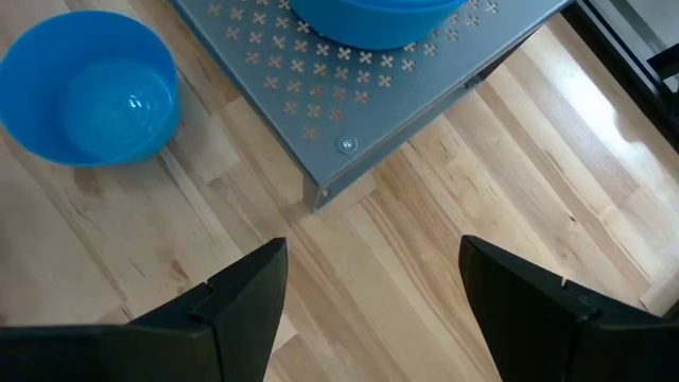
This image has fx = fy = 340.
How much distance lies between pixel (30,90) and pixel (220,225), point to point? Report lengths in inches. -> 6.8 inches
How much distance lies between pixel (392,215) and pixel (357,189), point to point? Report lengths in inches. -> 1.5 inches
How much distance lies between pixel (80,68) and pixel (440,167), point to point? Report lengths in inches. -> 12.6 inches
Where along the depth axis is pixel (80,68), counting from the camera? Report lengths in inches. -> 11.1 inches
Pixel (220,225) is how far from the camera? Report lengths in inches. -> 11.5 inches
Give the depth of pixel (253,177) relative to the camera. Report lengths in inches. -> 11.9 inches
